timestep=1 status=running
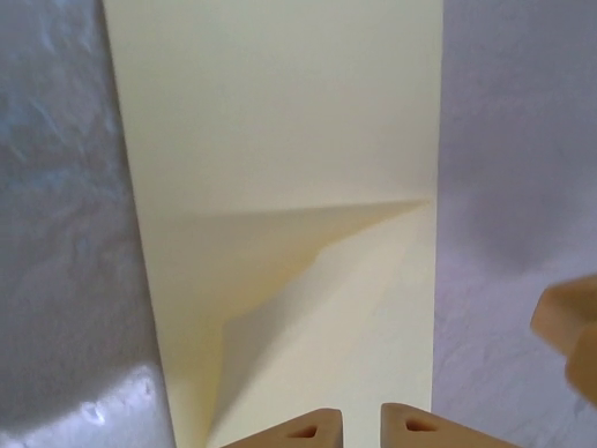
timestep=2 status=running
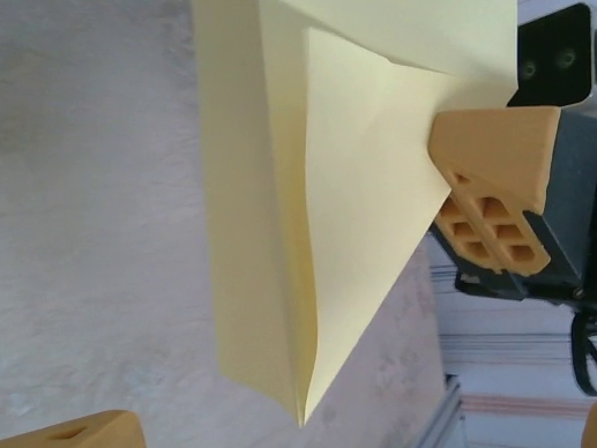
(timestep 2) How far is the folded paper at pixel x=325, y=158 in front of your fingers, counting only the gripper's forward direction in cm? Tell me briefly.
The folded paper at pixel x=325, y=158 is 3.8 centimetres ahead.
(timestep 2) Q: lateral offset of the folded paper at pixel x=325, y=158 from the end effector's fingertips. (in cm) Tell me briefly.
Maybe 0.8 centimetres to the left.
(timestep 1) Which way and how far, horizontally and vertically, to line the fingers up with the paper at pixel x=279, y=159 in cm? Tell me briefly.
Just 2.0 centimetres to the left and 4.5 centimetres up.
